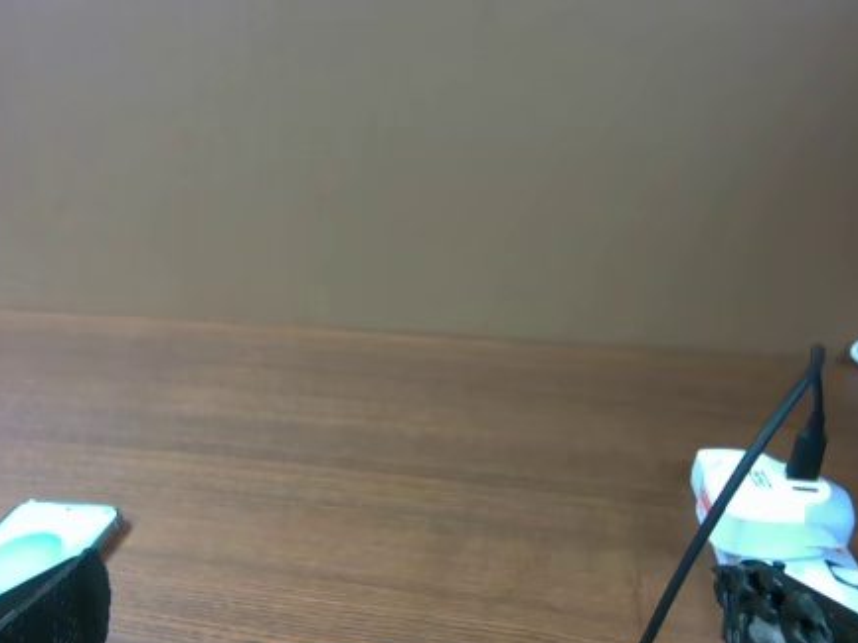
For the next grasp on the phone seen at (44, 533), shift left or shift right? left
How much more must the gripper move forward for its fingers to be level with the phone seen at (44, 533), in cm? ~21.7 cm
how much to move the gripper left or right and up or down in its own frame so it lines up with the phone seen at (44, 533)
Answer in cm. 21.7 cm to the left / 17.5 cm down
